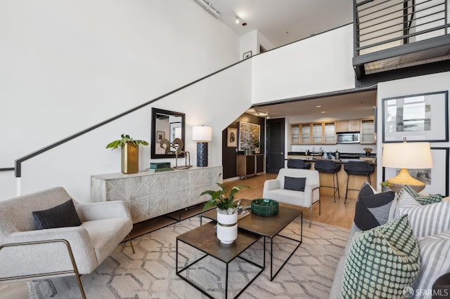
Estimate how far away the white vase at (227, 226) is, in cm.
171.7
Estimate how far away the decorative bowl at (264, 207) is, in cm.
232.0
